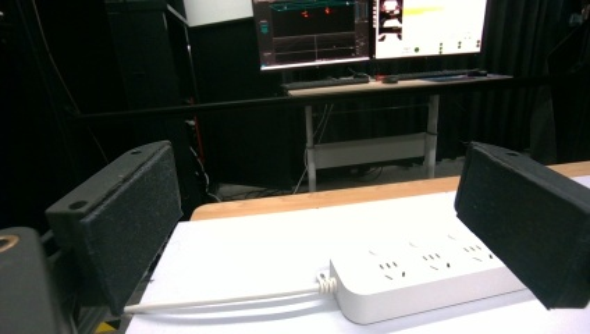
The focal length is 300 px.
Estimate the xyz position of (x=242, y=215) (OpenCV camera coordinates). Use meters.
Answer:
(-0.080, 0.077, 0.478)

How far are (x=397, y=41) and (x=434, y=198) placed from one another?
1.448 meters

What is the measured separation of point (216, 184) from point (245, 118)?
1.726ft

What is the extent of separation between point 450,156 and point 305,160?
1.225m

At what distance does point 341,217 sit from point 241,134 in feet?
5.486

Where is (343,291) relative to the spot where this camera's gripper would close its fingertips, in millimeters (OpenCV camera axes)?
(30, 96, 134)

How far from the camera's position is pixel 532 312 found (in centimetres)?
24.2

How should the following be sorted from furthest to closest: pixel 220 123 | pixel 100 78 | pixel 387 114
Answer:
1. pixel 387 114
2. pixel 220 123
3. pixel 100 78

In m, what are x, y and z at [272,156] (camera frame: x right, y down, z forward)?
(-0.144, -0.066, 2.032)

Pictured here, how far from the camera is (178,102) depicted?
140.2 centimetres

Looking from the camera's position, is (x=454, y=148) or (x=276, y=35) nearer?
(x=276, y=35)

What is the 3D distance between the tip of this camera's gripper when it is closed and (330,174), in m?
2.094

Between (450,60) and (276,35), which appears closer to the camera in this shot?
(276,35)

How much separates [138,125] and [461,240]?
4.303 feet

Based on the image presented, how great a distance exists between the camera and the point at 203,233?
0.397 meters

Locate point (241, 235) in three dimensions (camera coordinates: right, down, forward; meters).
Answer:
(-0.066, 0.089, 0.384)

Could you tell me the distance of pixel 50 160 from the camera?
108.0cm

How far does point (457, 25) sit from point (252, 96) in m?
1.240

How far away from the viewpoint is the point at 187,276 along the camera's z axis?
0.315m

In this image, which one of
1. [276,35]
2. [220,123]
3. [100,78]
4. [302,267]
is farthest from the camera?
[220,123]

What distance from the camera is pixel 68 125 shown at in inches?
42.09

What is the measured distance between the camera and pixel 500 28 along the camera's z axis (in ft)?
6.735

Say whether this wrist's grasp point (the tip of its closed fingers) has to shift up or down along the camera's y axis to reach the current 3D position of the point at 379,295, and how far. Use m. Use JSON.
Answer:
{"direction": "down", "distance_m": 0.094}

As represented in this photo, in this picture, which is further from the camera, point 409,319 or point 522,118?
point 522,118

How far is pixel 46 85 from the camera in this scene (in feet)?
3.266

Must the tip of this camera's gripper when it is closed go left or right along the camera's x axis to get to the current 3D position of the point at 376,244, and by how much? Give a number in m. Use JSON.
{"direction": "right", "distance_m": 0.070}

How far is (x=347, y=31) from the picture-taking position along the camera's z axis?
1609 millimetres
